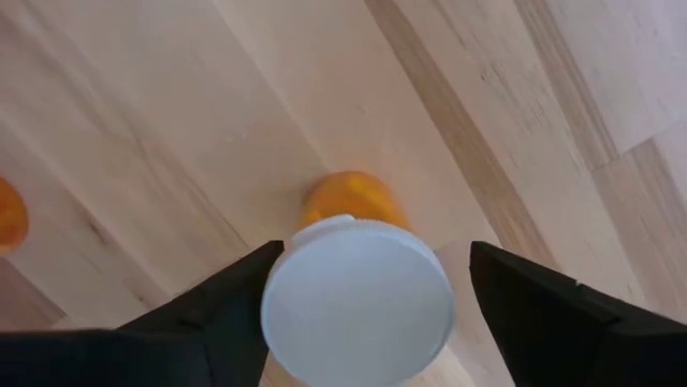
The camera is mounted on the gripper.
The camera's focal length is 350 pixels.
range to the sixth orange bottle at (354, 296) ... 8 cm
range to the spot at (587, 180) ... 14 cm
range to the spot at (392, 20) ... 12 cm
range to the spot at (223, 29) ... 12 cm
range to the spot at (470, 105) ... 13 cm
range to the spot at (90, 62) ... 12 cm
